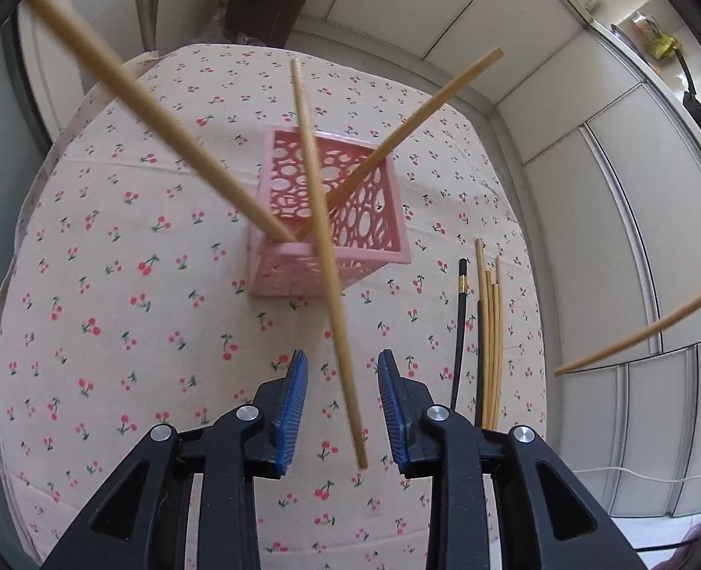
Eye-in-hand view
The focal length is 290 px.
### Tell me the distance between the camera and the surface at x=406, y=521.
7.7 in

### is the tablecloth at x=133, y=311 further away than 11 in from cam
Nope

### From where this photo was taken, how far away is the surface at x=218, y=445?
2.4 in

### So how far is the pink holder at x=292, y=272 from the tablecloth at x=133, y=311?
4.9 in

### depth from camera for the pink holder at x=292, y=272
6.3 in

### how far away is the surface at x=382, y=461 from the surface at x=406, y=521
2.9 in

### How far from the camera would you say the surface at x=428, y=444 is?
2.7 in

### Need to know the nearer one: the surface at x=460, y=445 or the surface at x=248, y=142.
The surface at x=460, y=445

